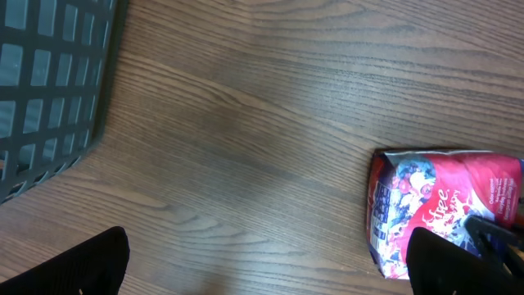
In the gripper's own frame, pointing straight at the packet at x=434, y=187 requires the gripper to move down.
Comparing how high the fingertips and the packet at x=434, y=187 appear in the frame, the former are lower.
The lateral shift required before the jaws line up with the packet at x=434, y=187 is 16.2 centimetres right.
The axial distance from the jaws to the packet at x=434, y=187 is 13.6 centimetres.
